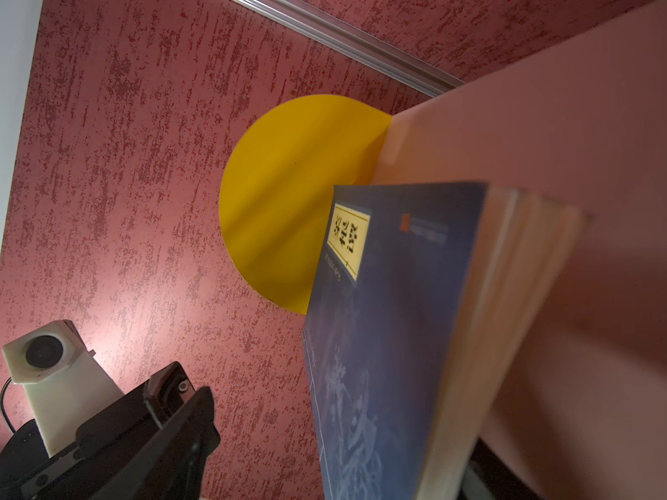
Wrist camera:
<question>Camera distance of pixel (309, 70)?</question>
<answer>~53.5 cm.</answer>
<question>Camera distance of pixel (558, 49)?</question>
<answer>~11.8 cm.</answer>
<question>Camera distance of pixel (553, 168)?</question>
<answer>~10.7 cm.</answer>
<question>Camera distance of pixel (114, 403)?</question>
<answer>~18.7 cm.</answer>
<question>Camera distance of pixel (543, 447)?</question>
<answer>~8.8 cm.</answer>
